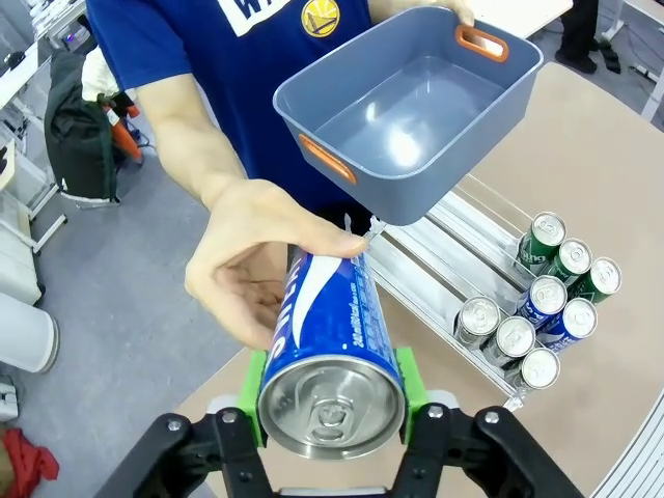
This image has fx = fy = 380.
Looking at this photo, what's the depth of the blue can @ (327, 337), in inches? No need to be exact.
5 inches
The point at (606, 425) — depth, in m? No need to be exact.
0.43 metres
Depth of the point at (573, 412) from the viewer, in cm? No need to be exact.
46 centimetres
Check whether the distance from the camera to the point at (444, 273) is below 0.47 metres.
no
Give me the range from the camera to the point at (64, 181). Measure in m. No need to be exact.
1.75 metres
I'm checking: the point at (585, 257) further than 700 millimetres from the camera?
no
